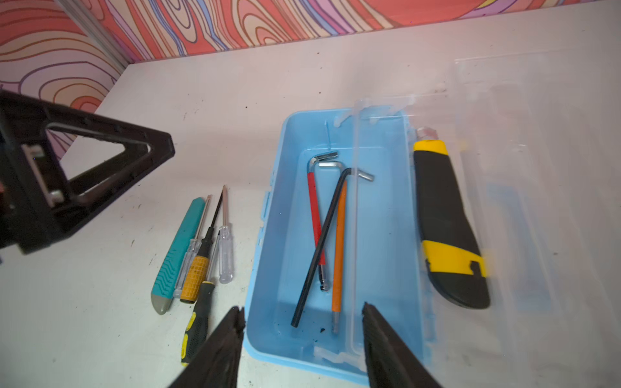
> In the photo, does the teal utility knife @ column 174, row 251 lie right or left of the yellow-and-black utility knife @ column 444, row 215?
left
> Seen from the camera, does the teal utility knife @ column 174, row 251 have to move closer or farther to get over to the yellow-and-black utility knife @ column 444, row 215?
closer
